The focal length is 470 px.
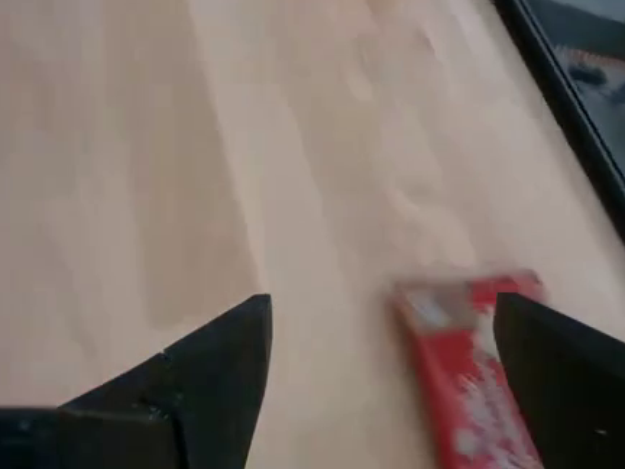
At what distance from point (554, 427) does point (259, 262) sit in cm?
15.0

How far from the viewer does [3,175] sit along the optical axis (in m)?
0.19

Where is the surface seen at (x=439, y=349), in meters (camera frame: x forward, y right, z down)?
(0.212, 0.058, 0.053)

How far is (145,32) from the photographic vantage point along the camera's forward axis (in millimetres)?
246

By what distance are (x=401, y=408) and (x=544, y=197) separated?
203 mm

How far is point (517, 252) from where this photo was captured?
0.940 ft

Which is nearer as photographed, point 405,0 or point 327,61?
point 327,61

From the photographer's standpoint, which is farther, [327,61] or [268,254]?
[327,61]

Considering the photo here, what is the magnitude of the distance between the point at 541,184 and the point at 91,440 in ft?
1.14

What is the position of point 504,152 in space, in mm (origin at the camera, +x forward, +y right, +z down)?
(329, 138, -59)

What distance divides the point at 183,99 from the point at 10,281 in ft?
0.38

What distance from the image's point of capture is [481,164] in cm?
31.2

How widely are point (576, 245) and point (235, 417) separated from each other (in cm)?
30.8

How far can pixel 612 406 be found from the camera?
0.07 metres

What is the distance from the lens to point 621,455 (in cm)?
6.3

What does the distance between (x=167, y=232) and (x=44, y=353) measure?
0.06 m

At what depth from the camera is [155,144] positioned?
0.22 m

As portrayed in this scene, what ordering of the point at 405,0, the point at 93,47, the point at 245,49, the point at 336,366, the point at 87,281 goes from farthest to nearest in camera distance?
the point at 405,0 → the point at 245,49 → the point at 93,47 → the point at 336,366 → the point at 87,281

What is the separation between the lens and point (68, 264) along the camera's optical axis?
0.593 feet

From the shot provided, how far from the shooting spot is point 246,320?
0.09 metres

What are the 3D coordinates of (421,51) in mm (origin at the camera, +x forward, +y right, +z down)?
(346, 82, -138)

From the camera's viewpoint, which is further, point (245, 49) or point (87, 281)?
point (245, 49)

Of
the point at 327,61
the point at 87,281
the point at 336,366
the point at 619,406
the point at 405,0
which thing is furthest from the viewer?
the point at 405,0
